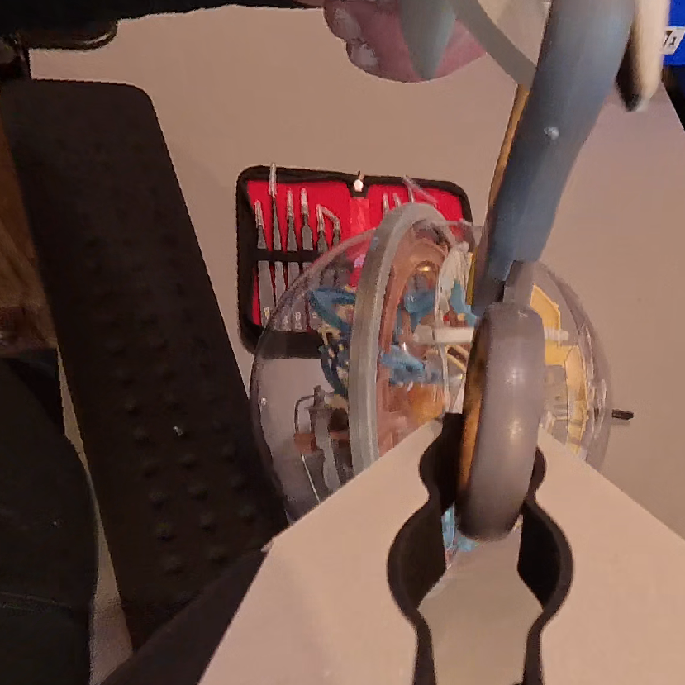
Q: Depth to the surface at (165, 62), please. I need it in m.
A: That's 0.653m.
Q: Camera distance of the surface at (497, 574) (m)?
A: Looks like 0.424m.
Q: Along the viewing direction, how far away is the surface at (135, 401) (m)?
A: 0.456m or so.
Q: distance from camera to the surface at (143, 194) (m)?
A: Close to 0.556m.
Q: How far off is the surface at (1, 675) from whoever took this picture (m)?
A: About 0.307m.
